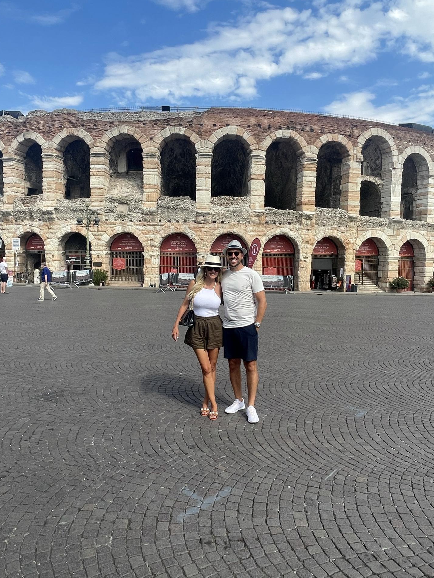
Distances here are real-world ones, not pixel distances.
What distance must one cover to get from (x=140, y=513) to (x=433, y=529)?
6.45 ft

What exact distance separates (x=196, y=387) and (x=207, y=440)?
1.54 m

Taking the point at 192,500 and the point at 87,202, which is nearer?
the point at 192,500

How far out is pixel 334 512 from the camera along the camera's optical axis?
103 inches

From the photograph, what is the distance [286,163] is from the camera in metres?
27.7

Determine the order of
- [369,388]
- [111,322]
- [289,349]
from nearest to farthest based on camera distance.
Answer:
[369,388], [289,349], [111,322]

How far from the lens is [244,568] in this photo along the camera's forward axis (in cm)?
211

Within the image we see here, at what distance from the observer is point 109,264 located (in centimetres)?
2550

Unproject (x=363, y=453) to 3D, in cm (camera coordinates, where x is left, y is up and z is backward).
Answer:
(-136, -153, -345)

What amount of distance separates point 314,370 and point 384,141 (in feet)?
82.4

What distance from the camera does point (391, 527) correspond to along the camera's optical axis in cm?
247

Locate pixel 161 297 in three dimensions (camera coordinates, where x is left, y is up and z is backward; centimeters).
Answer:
(271, -39, -1815)

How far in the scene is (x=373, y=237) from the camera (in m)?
26.2

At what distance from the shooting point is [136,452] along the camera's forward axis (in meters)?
3.39

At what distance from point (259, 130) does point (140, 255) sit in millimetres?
11446

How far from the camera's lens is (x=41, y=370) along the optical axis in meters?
5.82

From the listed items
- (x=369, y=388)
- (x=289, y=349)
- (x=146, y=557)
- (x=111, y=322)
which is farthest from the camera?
(x=111, y=322)

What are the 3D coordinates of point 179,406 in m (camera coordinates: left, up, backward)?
(0.45, -1.42, -4.49)

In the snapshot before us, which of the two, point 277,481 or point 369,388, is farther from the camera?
point 369,388

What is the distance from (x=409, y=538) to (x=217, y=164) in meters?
28.9

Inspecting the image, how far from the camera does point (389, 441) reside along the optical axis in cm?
368

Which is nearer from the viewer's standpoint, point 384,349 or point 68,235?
point 384,349

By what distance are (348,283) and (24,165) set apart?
23979 mm
